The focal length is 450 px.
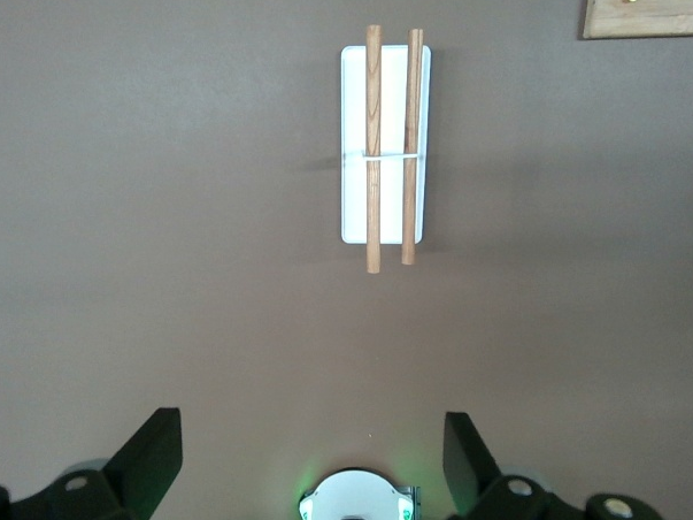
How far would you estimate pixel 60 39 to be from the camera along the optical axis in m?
0.54

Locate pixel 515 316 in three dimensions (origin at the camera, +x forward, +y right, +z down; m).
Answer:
(0.631, 0.239, 0.081)

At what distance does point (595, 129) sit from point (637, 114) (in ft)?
0.16

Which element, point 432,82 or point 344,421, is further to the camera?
point 344,421

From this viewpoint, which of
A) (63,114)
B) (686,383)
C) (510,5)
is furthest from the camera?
(686,383)

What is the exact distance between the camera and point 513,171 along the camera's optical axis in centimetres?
57.4

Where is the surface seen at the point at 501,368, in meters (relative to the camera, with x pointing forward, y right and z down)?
(0.655, 0.229, 0.161)

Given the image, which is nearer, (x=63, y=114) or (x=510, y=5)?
(x=510, y=5)

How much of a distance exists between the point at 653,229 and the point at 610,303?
0.11m

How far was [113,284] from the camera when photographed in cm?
63.3

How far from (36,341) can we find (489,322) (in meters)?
0.68

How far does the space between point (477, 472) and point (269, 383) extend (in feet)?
1.95

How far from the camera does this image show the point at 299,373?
0.67 meters

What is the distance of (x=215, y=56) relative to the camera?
54.4 cm

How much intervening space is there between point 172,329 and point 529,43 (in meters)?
0.61

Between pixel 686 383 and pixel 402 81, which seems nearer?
pixel 402 81

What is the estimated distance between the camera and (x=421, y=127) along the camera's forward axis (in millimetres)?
558

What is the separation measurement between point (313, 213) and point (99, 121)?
29.9 cm

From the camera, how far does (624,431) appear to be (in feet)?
2.23

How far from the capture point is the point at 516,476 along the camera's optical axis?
0.11 m

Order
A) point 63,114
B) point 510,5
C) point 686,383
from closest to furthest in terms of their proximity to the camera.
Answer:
point 510,5, point 63,114, point 686,383

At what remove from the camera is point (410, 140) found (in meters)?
0.47

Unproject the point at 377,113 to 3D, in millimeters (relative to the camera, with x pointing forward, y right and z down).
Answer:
(439, 30, -143)
